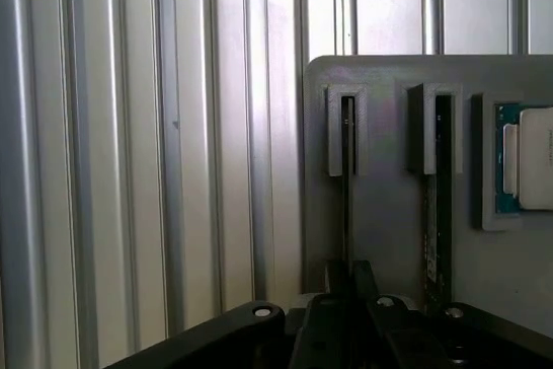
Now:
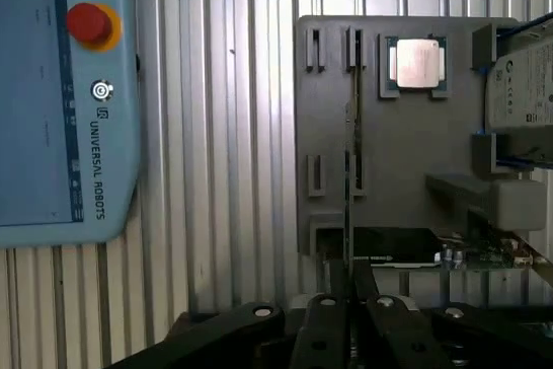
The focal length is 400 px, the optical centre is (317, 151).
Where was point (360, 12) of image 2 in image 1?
[430, 45]
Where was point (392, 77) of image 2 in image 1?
[509, 188]
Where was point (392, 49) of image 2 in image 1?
[508, 129]
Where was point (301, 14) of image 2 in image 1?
[313, 50]
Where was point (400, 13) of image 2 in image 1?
[513, 47]
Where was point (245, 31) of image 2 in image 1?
[200, 88]
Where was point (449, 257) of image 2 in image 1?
out of view
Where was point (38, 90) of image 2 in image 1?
out of view
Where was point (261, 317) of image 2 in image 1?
on the gripper
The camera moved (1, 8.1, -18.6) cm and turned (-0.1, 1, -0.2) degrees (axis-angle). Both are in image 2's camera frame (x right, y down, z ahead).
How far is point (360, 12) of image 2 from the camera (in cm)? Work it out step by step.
In image 1: (430, 45)
Lens distortion: small
Without the rotation = (430, 45) rotated by (0.1, -1, 0.2) degrees = (423, 45)
Parallax in x = 423 - 360 = 63 px
Pixels from centre = 423 - 317 = 106 px
Depth = (focal length · move right - pixels from centre · move ahead) / parallax = (400 · 1 - 106 · (-18.6)) / 63 = (400 - (-1971.6)) / 63 = 2371.6 / 63 = 37.6 cm
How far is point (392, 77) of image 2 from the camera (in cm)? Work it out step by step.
In image 1: (509, 188)
Lens distortion: small
Without the rotation = (509, 188) rotated by (0.1, -1, 0.2) degrees = (500, 188)
Parallax in y = 188 - 77 = 111 px
Pixels from centre = 188 - 151 = 37 px
Depth = (focal length · move down - pixels from centre · move ahead) / parallax = (400 · 8.1 - 37 · (-18.6)) / 111 = (3240 - (-688.2)) / 111 = 3928.2 / 111 = 35.4 cm
